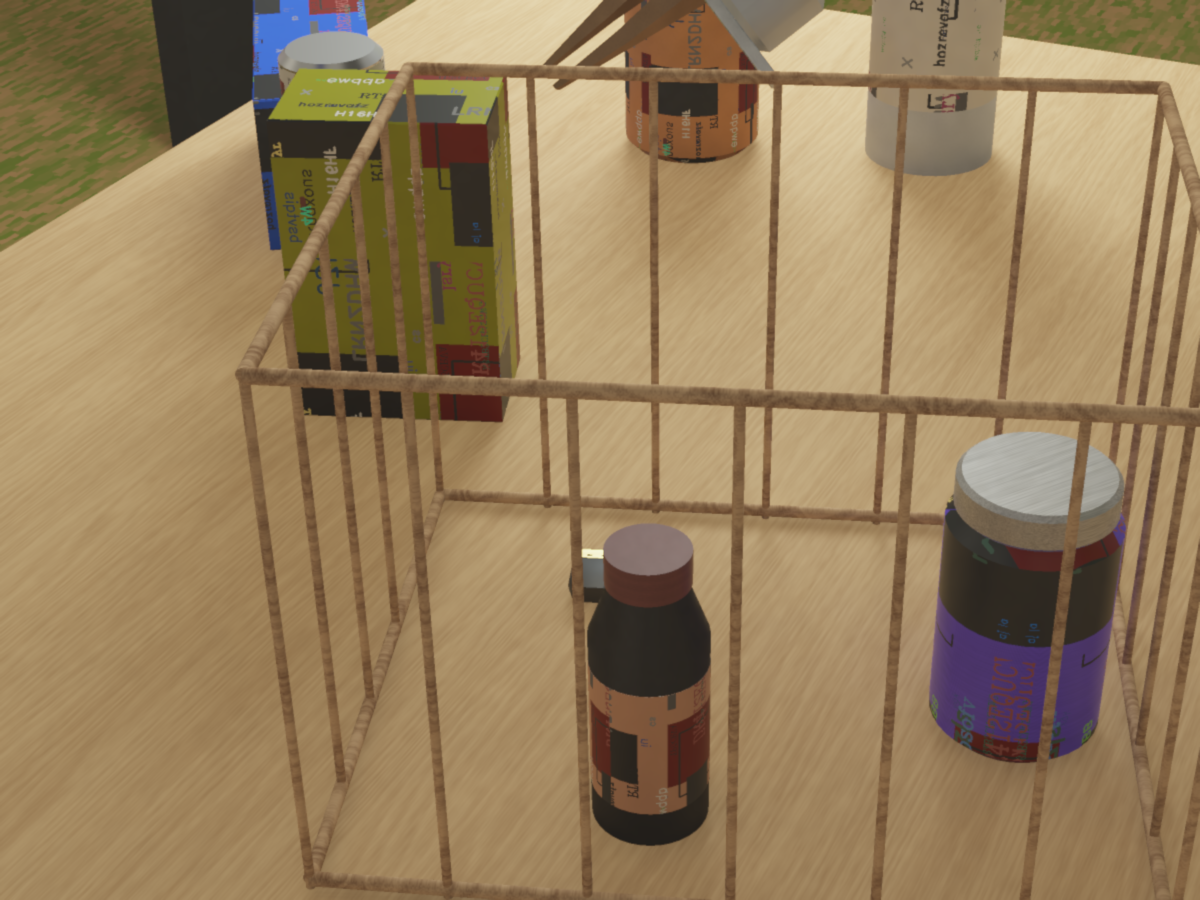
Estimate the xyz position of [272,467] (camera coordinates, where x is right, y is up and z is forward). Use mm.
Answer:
(-151, -8, 923)

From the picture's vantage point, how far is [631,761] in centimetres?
68.8

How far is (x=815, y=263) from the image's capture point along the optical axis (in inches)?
42.76

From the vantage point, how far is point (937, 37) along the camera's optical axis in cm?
113.3

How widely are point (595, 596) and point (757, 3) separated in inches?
10.91

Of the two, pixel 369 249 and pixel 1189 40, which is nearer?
pixel 369 249

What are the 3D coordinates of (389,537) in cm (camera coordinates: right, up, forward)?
(-8.3, -3.4, 78.9)

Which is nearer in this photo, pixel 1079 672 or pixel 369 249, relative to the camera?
pixel 1079 672

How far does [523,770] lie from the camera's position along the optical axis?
743 mm

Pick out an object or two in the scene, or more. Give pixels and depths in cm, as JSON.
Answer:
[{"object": "bottle", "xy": [649, 690], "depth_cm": 67.0}]

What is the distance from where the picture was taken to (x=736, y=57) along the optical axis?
116.7 centimetres

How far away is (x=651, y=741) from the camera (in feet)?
2.237

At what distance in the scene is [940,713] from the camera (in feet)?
2.449

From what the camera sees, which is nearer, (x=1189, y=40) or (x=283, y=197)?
(x=283, y=197)

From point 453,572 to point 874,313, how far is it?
302mm

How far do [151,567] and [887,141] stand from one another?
1.760 ft

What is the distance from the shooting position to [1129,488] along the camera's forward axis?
79.3 cm

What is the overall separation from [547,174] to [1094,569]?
1.890 ft
